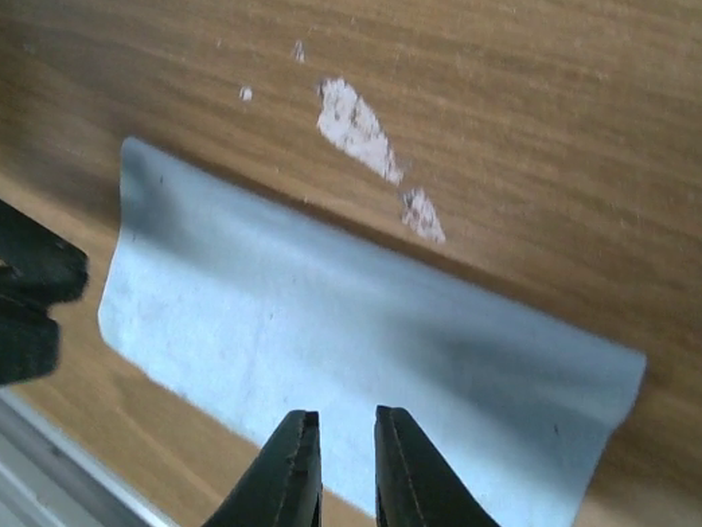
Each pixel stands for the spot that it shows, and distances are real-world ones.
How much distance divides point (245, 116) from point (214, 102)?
0.011m

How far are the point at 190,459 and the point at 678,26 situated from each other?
16.2 centimetres

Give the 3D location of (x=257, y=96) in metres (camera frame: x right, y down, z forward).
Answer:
(-0.024, -0.042, 0.132)

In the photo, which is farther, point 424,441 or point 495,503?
point 495,503

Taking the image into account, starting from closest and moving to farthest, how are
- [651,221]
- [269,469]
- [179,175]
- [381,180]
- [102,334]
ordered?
[269,469]
[651,221]
[381,180]
[179,175]
[102,334]

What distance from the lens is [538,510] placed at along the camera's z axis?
11.3 cm

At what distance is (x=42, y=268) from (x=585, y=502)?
0.431ft

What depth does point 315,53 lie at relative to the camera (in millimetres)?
123

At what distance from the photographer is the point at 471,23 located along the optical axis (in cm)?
10.6

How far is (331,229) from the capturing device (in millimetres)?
127

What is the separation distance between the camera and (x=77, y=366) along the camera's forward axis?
0.586ft

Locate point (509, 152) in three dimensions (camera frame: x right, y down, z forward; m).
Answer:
(0.032, -0.022, 0.106)

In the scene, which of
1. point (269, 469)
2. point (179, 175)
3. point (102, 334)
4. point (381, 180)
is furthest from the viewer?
point (102, 334)

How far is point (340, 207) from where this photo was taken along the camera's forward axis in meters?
0.125

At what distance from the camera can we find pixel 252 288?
0.139 metres

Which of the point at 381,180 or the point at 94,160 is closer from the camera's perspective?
the point at 381,180

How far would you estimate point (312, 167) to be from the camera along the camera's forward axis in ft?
0.417

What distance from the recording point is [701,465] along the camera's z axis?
0.099 m

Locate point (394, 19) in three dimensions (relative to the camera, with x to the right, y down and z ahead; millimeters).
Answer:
(9, -53, 113)

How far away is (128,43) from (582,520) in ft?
0.547

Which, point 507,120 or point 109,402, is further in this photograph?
point 109,402

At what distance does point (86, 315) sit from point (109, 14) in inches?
3.72

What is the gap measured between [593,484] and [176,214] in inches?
4.79
